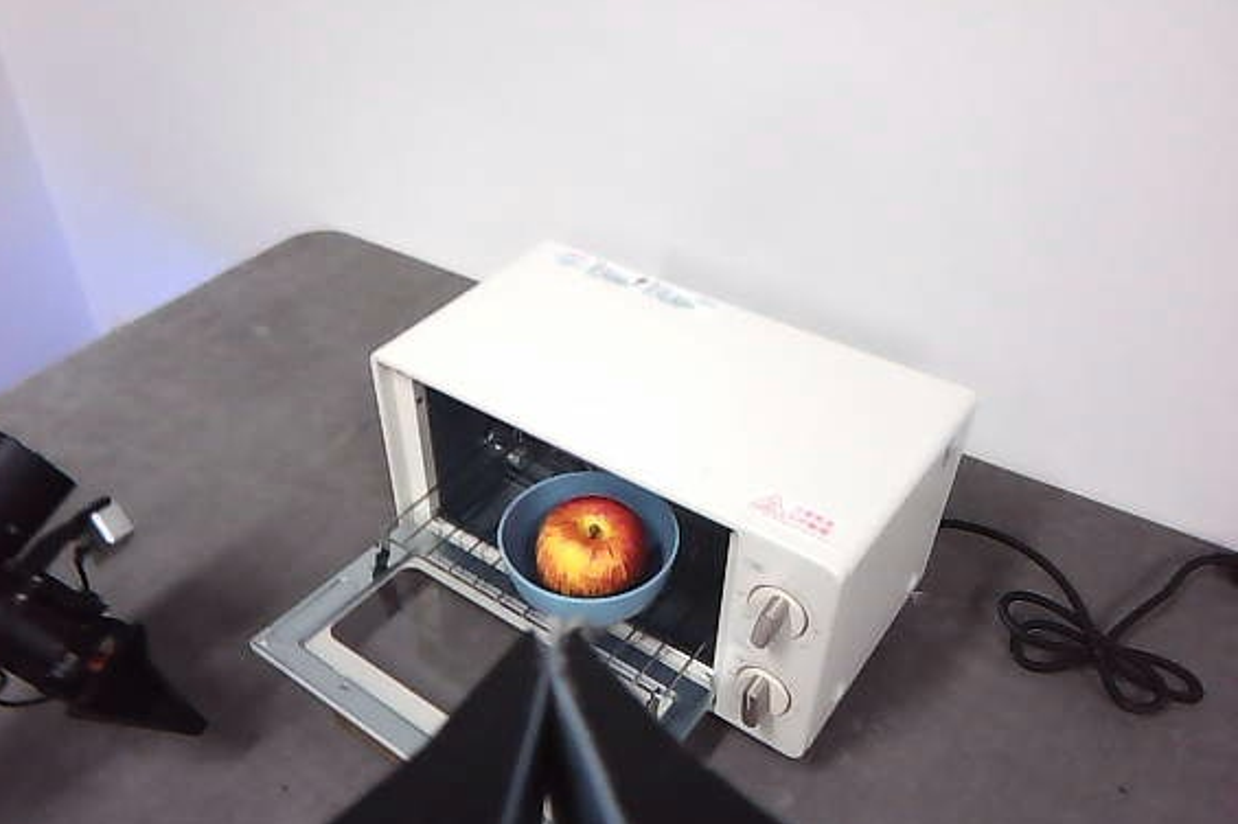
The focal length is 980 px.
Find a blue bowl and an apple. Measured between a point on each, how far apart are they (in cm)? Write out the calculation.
Blue bowl: at (524, 516), depth ≈ 67.3 cm
Apple: at (592, 544), depth ≈ 62.9 cm
Offset across the image ≈ 4.7 cm
Depth offset = 67.3 − 62.9 = 4.4 cm
Straight-line distance = √(offset across the image² + depth offset²) = √(4.7² + 4.4²) = 6.4 cm
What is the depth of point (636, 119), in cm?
92.0
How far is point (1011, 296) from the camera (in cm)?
81.5
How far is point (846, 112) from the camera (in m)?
0.81
